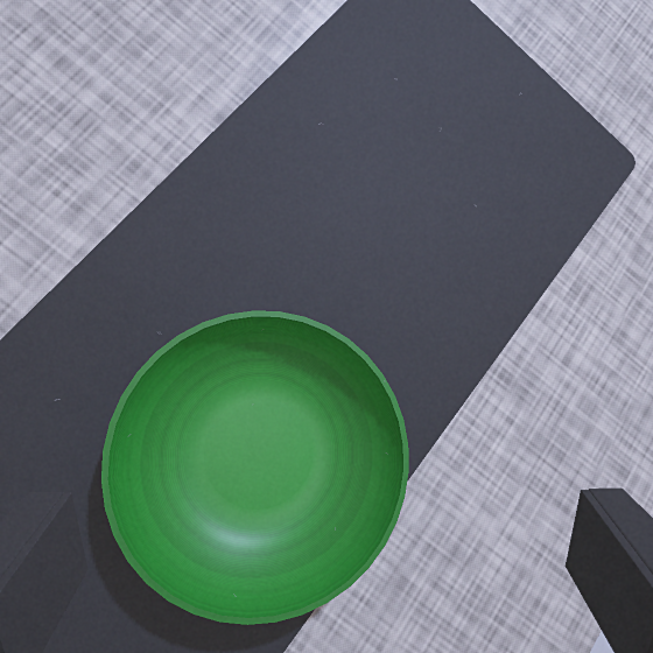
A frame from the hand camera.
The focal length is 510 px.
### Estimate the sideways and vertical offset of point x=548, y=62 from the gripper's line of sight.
Right 0.162 m, up 0.130 m

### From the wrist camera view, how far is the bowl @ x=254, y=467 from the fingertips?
About 0.188 m

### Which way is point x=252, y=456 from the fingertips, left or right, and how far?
Left 0.041 m

